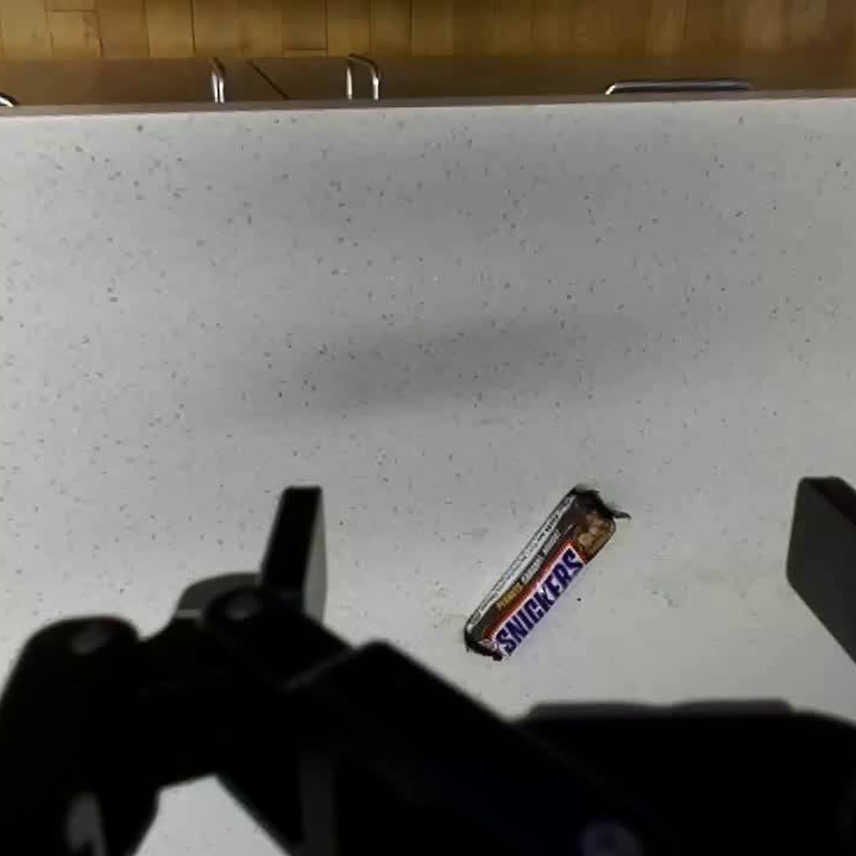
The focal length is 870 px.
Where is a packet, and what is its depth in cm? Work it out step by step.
Location: (541, 574)
Edge pixels: (475, 651), (603, 499)
Span in the image = sqrt((603 - 475)^2 + (651 - 499)^2) = 199 px
True span ≈ 12.0 cm
Distance = focal length * true span / span in the image = 870 * 12.0 / 199 = 52.5 cm
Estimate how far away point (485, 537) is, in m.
0.50
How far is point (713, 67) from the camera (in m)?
1.31
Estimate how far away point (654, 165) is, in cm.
42.4
